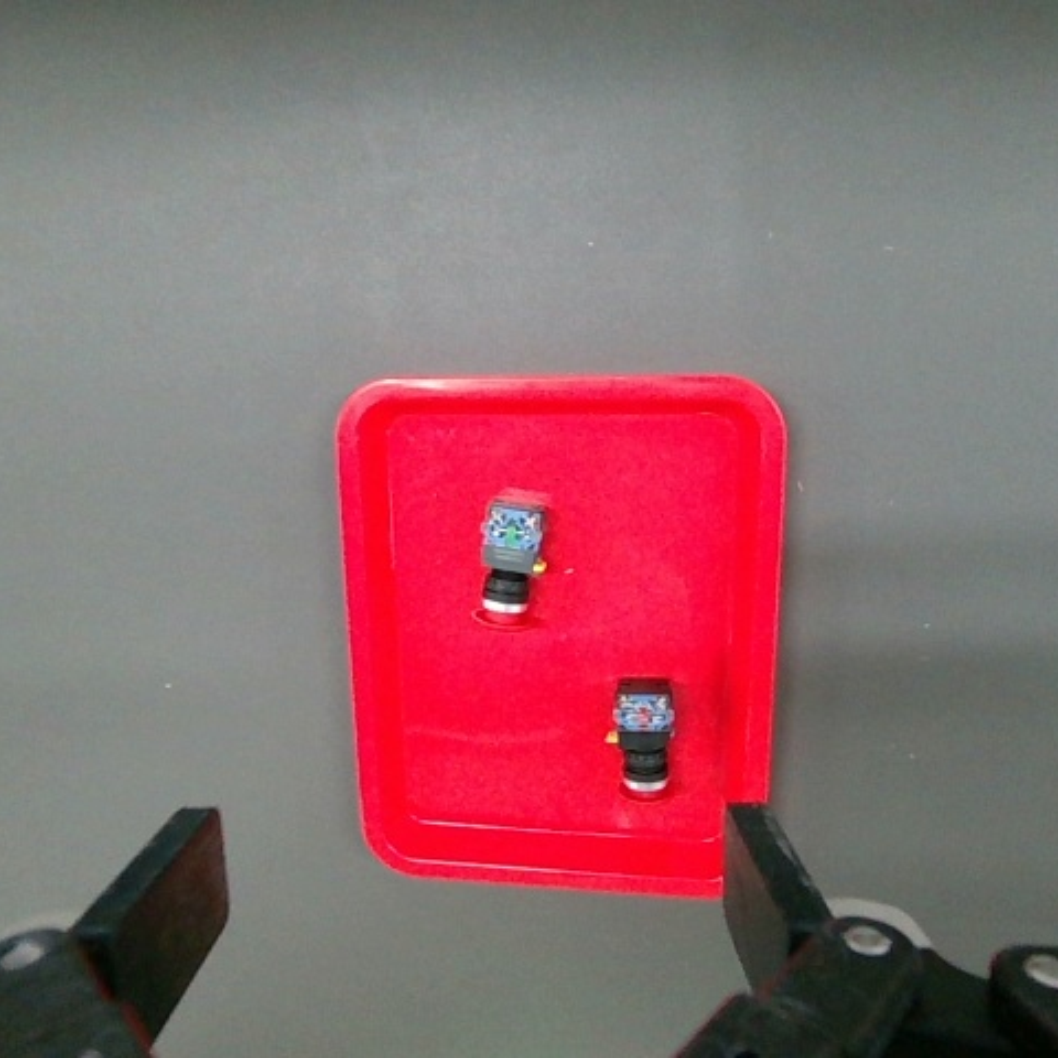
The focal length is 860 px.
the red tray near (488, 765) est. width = 26.9 cm.
